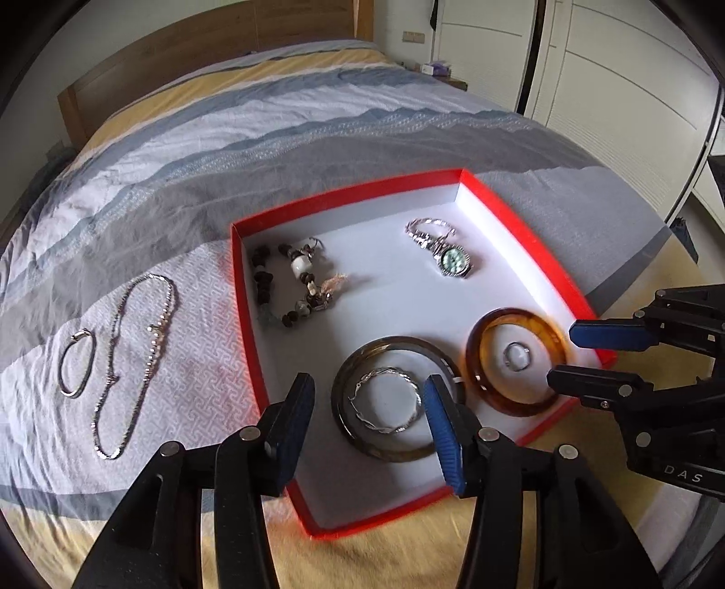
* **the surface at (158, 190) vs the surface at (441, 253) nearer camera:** The surface at (441, 253).
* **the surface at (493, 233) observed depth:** 22.0 centimetres.
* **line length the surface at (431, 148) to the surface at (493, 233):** 17.9 centimetres.
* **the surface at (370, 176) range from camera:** 27.1 centimetres.
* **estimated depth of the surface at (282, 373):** 15.9 centimetres.
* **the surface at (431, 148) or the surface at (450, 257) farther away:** The surface at (431, 148).
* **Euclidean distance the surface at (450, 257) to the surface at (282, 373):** 14.4 centimetres.
